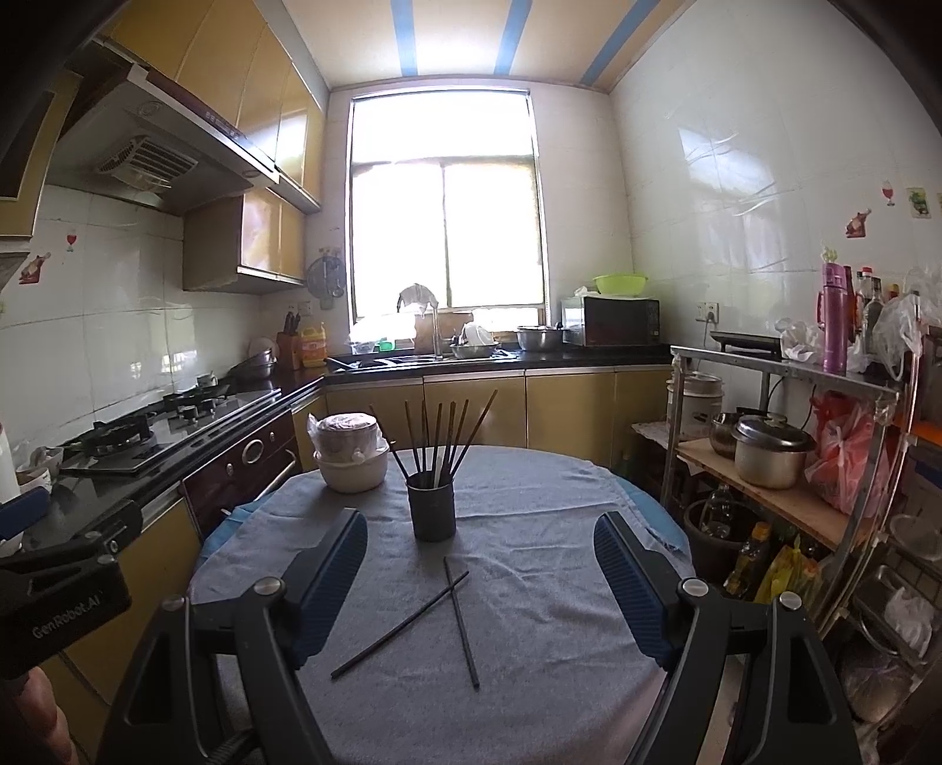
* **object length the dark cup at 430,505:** 121 mm.
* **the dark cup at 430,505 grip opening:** 74 mm.
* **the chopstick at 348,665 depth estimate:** 323 mm.
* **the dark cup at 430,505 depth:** 566 mm.
